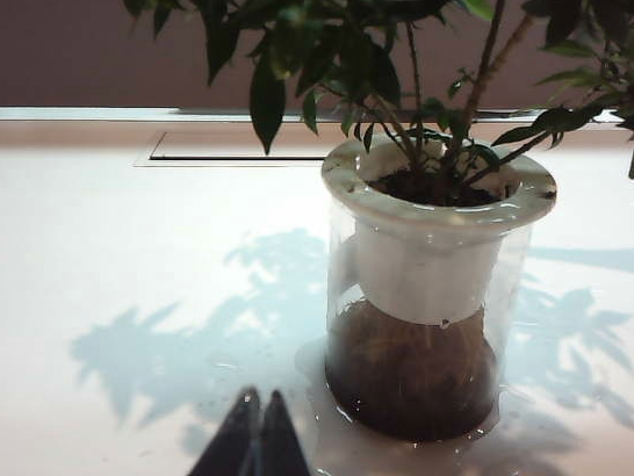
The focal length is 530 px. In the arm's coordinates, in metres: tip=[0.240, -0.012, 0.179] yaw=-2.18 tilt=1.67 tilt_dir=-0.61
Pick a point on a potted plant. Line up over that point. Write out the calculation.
Potted plant: at (393, 330)
Going straight down, the gripper lands: below the image
Offset right in the image ≈ 0.048 m
Offset up in the image ≈ 0.146 m
Image right, in the arm's axes = (cos(yaw), sin(yaw)) = (cos(-2.18), sin(-2.18)) = (-0.572, -0.820)
Image up, in the arm's axes = (-sin(yaw), cos(yaw)) = (0.820, -0.572)
Move = offset right · image right + offset up · image up = 0.048 · (-0.572, -0.820) + 0.146 · (0.820, -0.572) = (0.092, -0.123) m
Target = tip + move = (0.240, -0.012) + (0.092, -0.123) = (0.332, -0.135) m
Length of the move = √(0.092² + (-0.123)²) = 0.154 m
Already lined up (within 0.02 m)? 0.154 ≥ 0.02, so no
